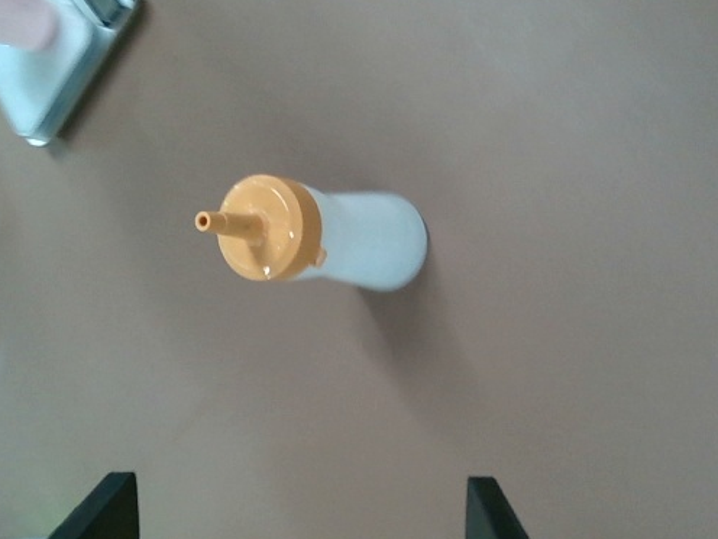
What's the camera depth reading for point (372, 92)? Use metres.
0.431
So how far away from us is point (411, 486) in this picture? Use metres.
0.405
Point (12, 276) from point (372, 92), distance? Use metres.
0.492
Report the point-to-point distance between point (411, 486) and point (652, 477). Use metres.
0.158
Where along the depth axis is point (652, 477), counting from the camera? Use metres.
0.334
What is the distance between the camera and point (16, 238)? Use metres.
0.644
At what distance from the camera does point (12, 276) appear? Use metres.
0.645
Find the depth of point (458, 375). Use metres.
0.392
